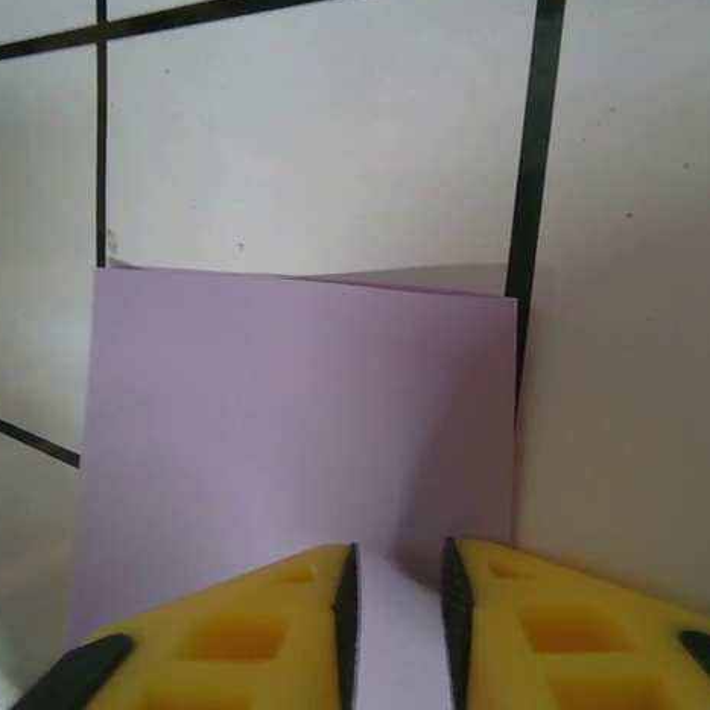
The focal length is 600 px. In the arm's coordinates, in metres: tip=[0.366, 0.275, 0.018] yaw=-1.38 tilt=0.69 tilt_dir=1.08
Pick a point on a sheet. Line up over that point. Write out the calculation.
Sheet: at (300, 420)
Where the gripper would land: (417, 563)
Offset right in the picture: about -0.023 m
Offset up in the picture: about 0.022 m
Picture right, in the arm's axes = (cos(yaw), sin(yaw)) = (cos(-1.38), sin(-1.38)) = (0.190, -0.982)
Picture up, in the arm's axes = (-sin(yaw), cos(yaw)) = (0.982, 0.190)
Move = offset right * picture right + offset up * picture up = -0.023 * (0.190, -0.982) + 0.022 * (0.982, 0.190) = (0.017, 0.027) m
Target = tip + move = (0.366, 0.275) + (0.017, 0.027) = (0.383, 0.302) m
Length of the move = sqrt(0.017^2 + 0.027^2) = 0.032 m
Already lined up (within 0.02 m)? 0.032 >= 0.02, so no
